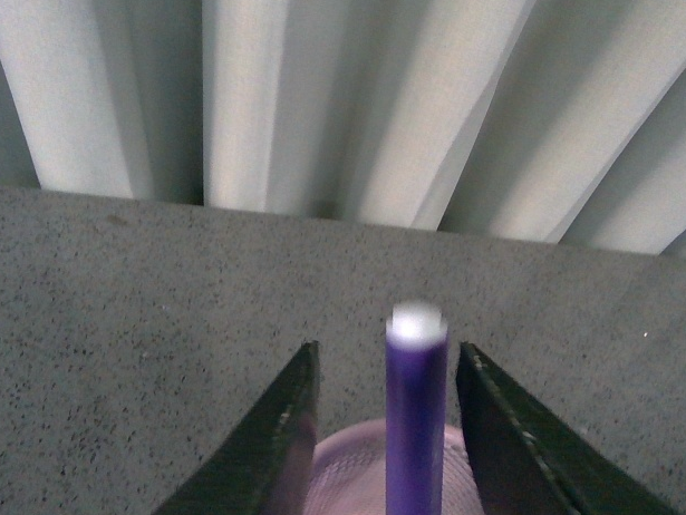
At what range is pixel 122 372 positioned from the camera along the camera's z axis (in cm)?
22.7

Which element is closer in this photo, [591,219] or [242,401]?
[242,401]

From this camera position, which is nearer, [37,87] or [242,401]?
[242,401]

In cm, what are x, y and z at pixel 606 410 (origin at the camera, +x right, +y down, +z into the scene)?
(17.0, 9.9, 28.3)

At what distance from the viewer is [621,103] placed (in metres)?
0.317

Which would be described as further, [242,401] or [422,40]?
[422,40]

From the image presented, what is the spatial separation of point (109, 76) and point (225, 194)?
111 millimetres

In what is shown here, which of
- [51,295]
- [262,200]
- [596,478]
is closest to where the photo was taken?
[596,478]

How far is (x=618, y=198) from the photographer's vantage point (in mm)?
417

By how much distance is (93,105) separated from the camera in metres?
0.278

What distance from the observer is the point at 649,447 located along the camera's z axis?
26.8 centimetres

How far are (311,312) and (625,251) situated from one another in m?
0.343

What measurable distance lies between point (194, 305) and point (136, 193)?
11.8 centimetres

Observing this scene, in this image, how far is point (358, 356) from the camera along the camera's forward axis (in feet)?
0.887

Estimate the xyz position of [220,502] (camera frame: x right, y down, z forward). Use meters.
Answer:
(-0.016, 0.032, 0.057)

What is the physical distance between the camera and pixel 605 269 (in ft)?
1.338

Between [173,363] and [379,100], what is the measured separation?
23.1 cm

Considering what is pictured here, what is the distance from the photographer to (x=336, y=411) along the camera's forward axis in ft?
0.781

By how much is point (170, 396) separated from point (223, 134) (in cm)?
17.9

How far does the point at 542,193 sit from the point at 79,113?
35.3cm

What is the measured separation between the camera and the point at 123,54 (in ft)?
0.876

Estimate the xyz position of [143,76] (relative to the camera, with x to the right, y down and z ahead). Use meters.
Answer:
(-0.130, -0.118, 0.291)

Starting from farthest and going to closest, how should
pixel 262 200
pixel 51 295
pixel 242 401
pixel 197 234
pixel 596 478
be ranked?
pixel 262 200 > pixel 197 234 > pixel 51 295 > pixel 242 401 > pixel 596 478
